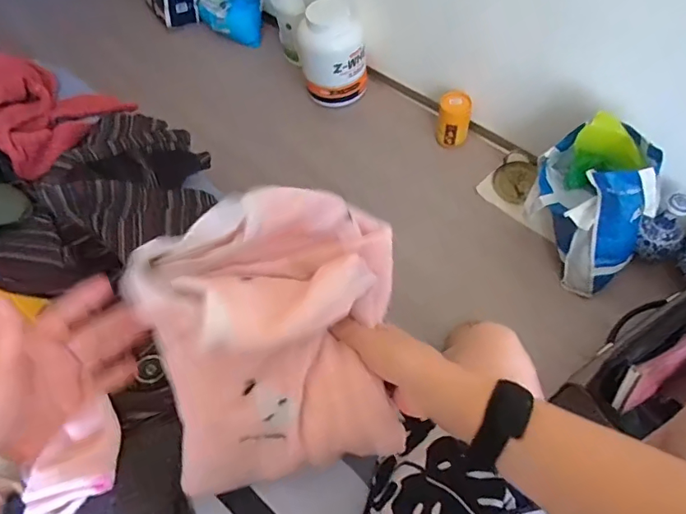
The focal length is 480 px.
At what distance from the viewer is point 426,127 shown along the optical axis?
1325 millimetres

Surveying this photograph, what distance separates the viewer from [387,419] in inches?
16.56

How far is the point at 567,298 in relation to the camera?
1.086 metres

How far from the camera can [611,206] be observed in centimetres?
92.3

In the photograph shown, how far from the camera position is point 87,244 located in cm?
60.1

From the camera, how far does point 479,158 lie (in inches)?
50.77

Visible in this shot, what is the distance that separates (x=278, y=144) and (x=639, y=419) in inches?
44.41

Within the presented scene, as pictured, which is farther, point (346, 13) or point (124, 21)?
point (124, 21)

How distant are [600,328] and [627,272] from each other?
6.01 inches

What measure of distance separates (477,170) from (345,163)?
1.216 feet

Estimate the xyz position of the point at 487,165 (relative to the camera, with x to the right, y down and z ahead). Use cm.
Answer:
(39.2, -24.8, 128.7)

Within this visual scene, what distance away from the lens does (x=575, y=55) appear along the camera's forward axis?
1.471 meters

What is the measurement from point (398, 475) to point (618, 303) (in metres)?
0.817

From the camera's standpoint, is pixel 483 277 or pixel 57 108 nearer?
pixel 57 108

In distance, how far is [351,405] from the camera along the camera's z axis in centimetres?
41.5

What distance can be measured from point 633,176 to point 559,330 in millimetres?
391

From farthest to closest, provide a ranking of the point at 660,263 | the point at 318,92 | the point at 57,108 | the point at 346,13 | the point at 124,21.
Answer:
the point at 124,21
the point at 318,92
the point at 346,13
the point at 660,263
the point at 57,108

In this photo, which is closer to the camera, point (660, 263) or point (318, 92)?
point (660, 263)

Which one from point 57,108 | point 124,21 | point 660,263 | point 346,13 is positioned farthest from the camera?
point 124,21

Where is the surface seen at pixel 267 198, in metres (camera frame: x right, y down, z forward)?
(-0.064, -0.050, 0.409)

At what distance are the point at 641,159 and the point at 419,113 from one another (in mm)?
601

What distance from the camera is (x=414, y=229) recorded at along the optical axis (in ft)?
4.170

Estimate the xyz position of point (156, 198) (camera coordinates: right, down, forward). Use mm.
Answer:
(-252, -79, 650)
